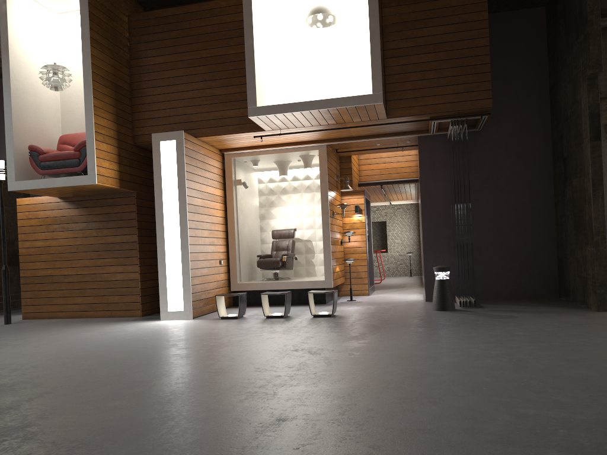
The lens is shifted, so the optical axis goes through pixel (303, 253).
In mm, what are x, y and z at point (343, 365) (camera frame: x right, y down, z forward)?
(347, 973, 4552)

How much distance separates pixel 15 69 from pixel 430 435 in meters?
8.84

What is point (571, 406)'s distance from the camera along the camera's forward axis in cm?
314

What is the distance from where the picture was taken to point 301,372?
14.3 ft

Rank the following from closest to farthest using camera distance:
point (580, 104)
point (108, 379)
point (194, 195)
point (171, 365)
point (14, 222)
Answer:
point (108, 379) < point (171, 365) < point (580, 104) < point (194, 195) < point (14, 222)

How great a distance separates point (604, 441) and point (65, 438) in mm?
2867

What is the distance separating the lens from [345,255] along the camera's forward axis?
11503 millimetres

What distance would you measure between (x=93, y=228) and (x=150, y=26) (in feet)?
12.2

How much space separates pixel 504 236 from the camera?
366 inches

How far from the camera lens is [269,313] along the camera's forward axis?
844 cm

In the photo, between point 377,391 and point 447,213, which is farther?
point 447,213

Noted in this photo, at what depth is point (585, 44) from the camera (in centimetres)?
712

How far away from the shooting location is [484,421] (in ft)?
9.67

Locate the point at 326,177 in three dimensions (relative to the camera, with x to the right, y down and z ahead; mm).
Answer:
(427, -1429, 9825)

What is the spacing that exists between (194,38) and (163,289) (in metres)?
4.32

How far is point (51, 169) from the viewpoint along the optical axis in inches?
335

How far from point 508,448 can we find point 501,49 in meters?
8.50

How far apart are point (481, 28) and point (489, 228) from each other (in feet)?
10.9

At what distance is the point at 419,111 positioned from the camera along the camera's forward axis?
8.22m

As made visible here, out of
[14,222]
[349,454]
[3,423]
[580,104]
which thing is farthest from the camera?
[14,222]

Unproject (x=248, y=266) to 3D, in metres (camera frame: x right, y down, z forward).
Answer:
(-1.14, 0.26, 10.93)

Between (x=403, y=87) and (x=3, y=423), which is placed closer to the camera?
(x=3, y=423)

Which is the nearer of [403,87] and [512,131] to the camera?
[403,87]
